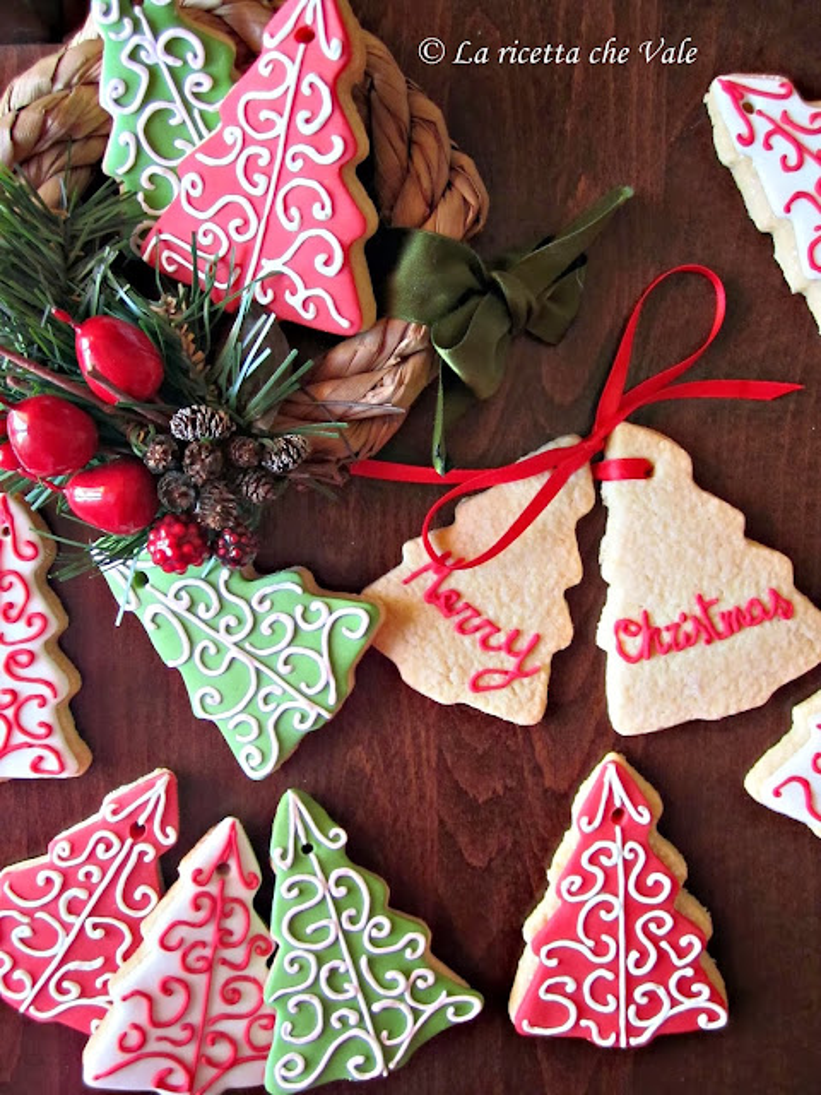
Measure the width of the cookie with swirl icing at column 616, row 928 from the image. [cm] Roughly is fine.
5 cm.
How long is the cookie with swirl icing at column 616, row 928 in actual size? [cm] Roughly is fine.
9 cm.
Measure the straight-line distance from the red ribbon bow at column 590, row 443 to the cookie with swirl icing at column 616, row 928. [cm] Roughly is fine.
14 cm.
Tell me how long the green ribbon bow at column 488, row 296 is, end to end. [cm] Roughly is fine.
7 cm.
